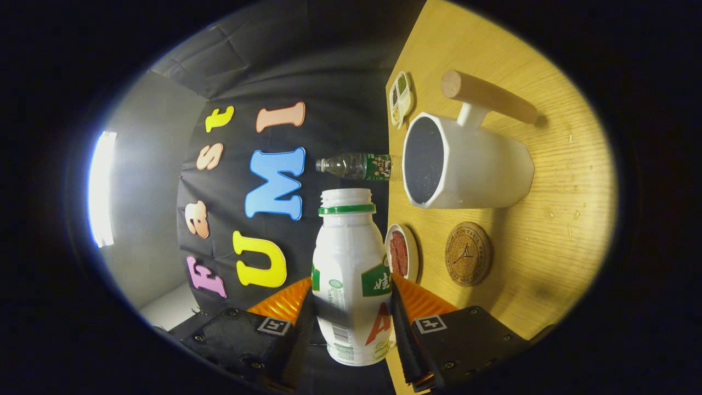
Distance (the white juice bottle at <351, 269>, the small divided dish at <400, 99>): 0.467 m.
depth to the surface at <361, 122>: 0.772 m.
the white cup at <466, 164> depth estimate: 0.075 m.
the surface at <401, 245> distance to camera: 0.342 m.
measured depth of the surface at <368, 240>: 0.104 m.
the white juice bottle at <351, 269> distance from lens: 0.097 m.
